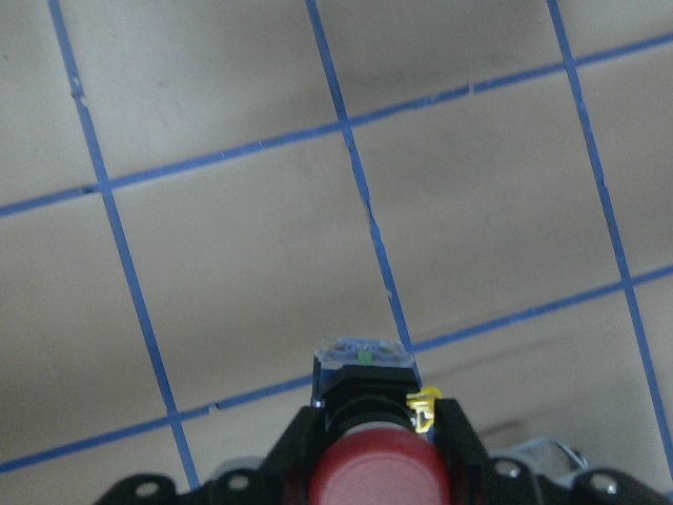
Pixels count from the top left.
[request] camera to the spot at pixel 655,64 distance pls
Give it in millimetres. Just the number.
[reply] 501
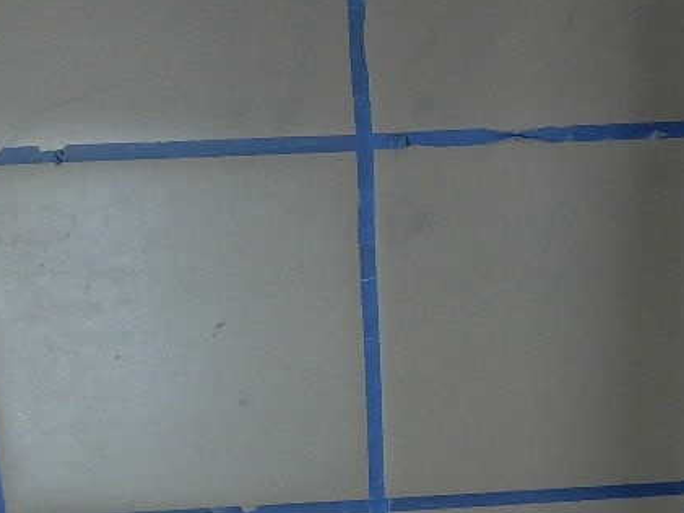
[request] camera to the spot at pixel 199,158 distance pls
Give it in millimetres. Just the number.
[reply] 457
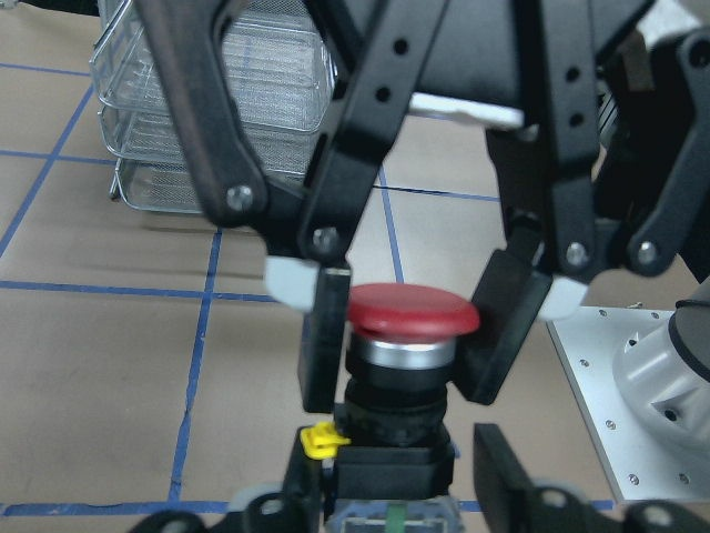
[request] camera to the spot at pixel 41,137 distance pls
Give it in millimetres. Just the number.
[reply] 738
